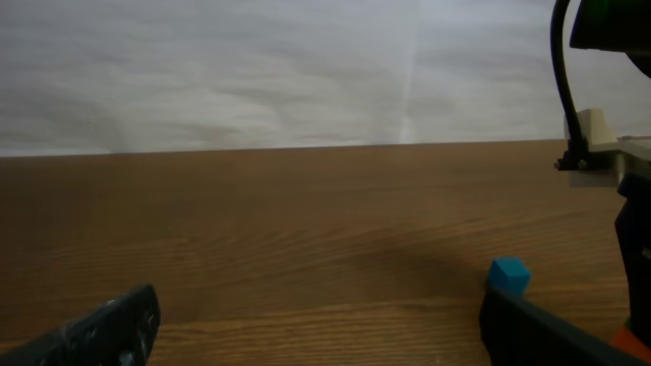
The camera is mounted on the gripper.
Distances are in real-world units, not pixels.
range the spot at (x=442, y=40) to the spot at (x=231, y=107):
39.5cm
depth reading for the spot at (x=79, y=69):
51.9cm
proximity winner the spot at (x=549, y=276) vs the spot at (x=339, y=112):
The spot at (x=549, y=276)
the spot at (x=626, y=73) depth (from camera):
66.6cm
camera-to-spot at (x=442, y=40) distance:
58.3cm
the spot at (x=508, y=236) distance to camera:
41.2cm
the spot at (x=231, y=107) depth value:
58.9cm
